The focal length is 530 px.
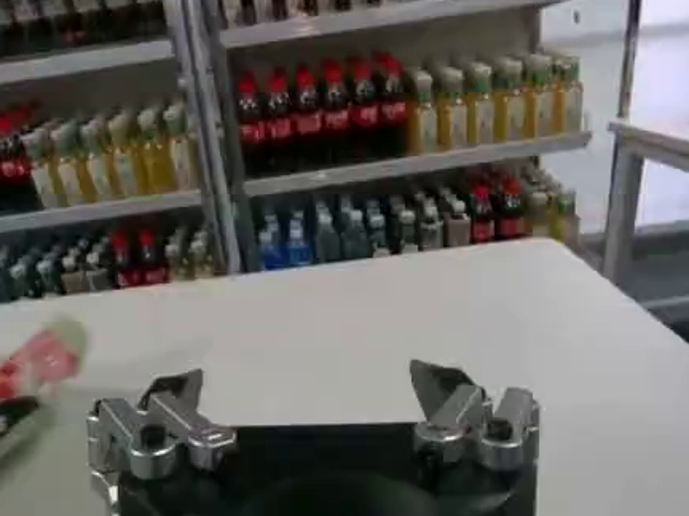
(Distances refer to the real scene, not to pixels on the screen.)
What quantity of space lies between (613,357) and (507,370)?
0.09 m

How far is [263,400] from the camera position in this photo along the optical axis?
439mm

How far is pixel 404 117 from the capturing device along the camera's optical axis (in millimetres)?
1347

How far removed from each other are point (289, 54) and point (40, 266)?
0.91 m

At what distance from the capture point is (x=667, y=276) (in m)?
2.15

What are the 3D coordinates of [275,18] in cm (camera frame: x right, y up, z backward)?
(-16.9, 57.8, -127.0)

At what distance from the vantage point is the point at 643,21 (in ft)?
6.24

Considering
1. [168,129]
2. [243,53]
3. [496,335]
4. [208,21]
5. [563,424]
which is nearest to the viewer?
[563,424]

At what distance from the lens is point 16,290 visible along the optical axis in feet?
4.51

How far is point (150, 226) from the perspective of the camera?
1.49 m

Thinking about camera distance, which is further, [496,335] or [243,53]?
[243,53]

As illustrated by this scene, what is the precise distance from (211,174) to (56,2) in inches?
21.47

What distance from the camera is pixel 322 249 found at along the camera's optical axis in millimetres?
1415

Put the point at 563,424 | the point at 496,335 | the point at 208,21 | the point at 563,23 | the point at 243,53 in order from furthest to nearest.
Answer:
1. the point at 563,23
2. the point at 243,53
3. the point at 208,21
4. the point at 496,335
5. the point at 563,424

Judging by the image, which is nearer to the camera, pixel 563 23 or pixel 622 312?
pixel 622 312

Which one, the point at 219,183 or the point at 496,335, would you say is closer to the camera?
the point at 496,335

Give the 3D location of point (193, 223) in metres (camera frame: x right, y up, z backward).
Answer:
(-0.449, 0.102, -1.538)

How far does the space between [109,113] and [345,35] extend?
2.278ft

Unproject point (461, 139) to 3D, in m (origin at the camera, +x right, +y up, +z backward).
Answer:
(0.293, 0.300, -1.374)

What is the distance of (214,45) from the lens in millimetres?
1197

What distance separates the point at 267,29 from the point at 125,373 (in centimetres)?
98.3

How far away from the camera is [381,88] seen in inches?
52.37

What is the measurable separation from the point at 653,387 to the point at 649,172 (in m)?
2.06
